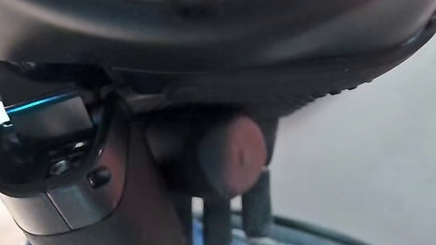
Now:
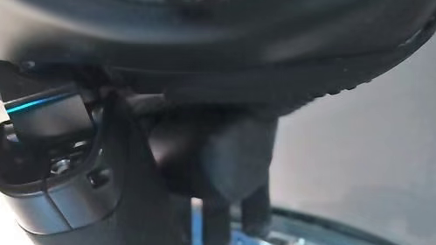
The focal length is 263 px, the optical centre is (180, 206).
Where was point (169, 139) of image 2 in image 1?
moved
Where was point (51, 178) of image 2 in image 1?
on the gripper
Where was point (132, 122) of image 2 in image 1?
on the gripper
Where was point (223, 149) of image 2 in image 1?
moved
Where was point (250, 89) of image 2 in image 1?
on the gripper
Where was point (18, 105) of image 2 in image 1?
on the gripper
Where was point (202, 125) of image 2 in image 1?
moved
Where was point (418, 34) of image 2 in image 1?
on the gripper
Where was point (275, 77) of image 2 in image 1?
on the gripper
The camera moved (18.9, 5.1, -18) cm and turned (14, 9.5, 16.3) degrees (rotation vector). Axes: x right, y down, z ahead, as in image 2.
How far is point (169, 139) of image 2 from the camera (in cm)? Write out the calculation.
Same point in image 1: it moved, so can't triangulate
Depth ~ 8.7 cm
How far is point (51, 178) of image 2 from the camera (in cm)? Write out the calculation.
Same point in image 1: it moves with the camera, so can't triangulate
Depth ~ 6.0 cm
